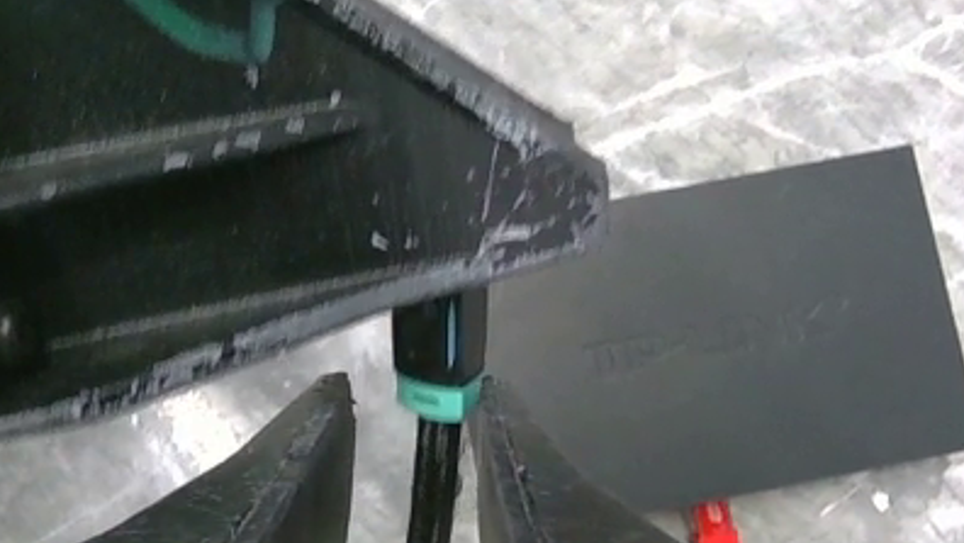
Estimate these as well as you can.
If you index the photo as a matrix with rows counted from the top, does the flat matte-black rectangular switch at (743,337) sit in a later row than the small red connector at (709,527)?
no
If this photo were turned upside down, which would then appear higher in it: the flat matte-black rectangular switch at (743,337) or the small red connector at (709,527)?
the small red connector
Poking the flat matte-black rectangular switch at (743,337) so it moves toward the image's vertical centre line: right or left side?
right
